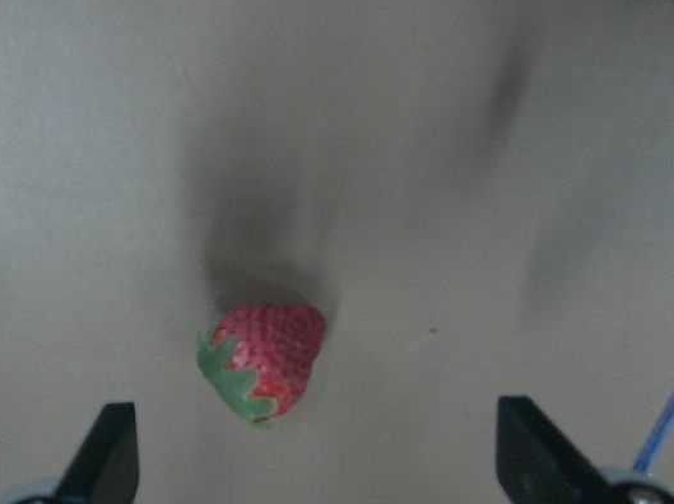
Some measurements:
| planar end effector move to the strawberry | Left 14mm, up 19mm |
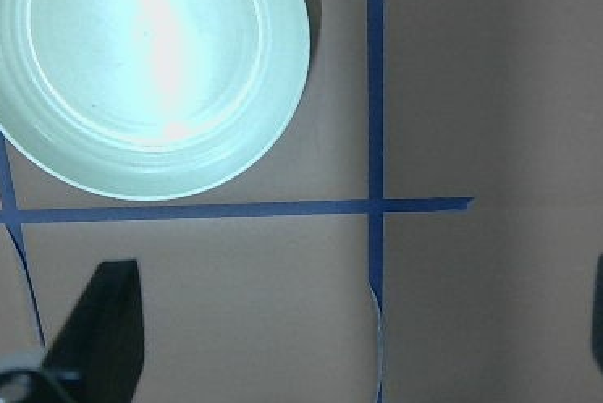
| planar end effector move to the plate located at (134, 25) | Left 122mm, up 18mm |
